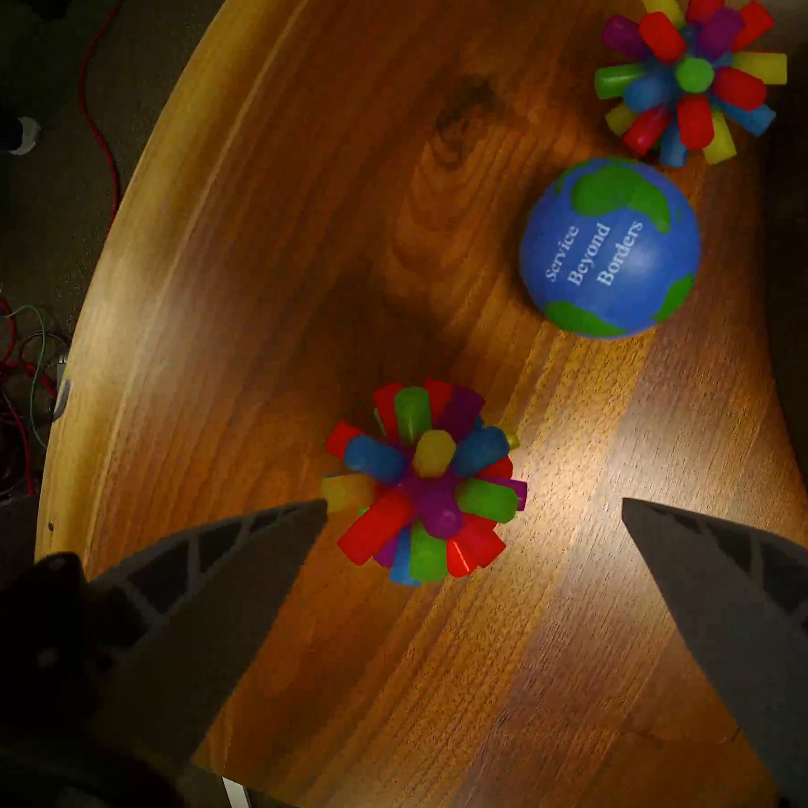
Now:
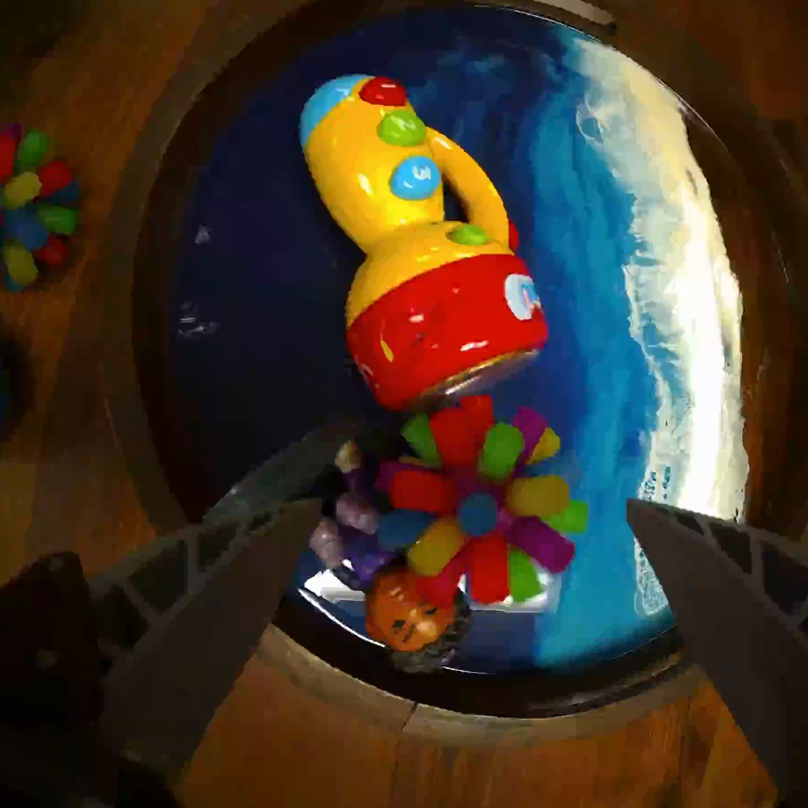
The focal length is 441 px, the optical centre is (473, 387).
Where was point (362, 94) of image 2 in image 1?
out of view
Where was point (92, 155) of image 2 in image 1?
hidden
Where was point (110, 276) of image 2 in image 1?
out of view
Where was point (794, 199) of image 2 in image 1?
out of view
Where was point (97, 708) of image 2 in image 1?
on the gripper
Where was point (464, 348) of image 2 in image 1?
out of view
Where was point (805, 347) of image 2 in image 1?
out of view
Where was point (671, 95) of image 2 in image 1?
out of view
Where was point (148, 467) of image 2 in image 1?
out of view
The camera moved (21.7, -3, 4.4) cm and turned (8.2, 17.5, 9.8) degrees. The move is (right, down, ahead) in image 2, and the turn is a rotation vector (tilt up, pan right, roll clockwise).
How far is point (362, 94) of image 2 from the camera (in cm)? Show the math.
Same point in image 1: out of view, so can't triangulate
Depth by eye ≈ 16.6 cm
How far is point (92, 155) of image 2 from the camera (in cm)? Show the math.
Same point in image 1: hidden, so can't triangulate
Depth by eye ≈ 18.7 cm
